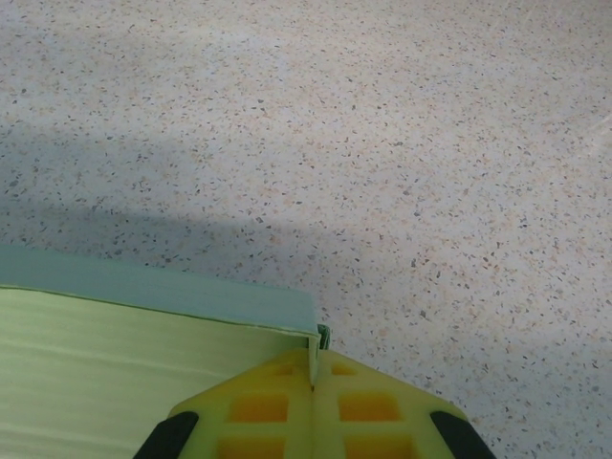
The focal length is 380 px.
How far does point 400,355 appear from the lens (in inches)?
7.89

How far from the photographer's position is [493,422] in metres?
0.188

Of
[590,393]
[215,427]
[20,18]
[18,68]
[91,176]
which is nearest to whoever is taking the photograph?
[215,427]

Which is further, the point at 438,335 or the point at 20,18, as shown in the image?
the point at 20,18

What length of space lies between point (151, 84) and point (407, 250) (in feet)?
0.739

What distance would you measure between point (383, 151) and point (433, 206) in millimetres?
54

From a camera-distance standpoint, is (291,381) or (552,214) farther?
(552,214)

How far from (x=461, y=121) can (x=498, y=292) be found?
0.143 m

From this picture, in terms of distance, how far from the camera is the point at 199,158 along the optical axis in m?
0.253

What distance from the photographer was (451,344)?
0.206 meters

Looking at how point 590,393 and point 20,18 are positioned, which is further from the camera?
point 20,18

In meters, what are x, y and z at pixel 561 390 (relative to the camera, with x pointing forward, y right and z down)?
(0.199, 0.137, 0.085)

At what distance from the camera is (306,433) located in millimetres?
59

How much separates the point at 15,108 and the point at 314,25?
247 mm

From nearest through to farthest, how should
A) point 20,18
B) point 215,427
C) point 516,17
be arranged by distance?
point 215,427, point 20,18, point 516,17

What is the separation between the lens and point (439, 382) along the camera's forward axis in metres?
0.196

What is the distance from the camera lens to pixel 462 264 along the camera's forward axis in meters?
0.232

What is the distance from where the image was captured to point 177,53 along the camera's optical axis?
0.996 feet

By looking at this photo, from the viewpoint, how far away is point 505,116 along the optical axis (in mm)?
303

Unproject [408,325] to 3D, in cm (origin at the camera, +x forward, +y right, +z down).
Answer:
(20.9, 5.7, 5.2)

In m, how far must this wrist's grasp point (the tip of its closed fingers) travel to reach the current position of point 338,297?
0.121

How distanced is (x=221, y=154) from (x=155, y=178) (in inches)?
1.81

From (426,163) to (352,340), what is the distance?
143 millimetres

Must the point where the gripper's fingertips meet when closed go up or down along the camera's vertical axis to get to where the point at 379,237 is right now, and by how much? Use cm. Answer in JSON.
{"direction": "up", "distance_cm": 3.2}

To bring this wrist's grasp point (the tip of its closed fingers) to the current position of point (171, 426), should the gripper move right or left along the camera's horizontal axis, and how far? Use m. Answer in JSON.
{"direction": "left", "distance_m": 0.024}

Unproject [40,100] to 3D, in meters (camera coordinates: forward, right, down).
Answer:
(0.265, -0.191, -0.095)

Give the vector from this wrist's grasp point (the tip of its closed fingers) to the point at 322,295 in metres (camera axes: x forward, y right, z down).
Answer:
(0.120, 0.007, 0.001)
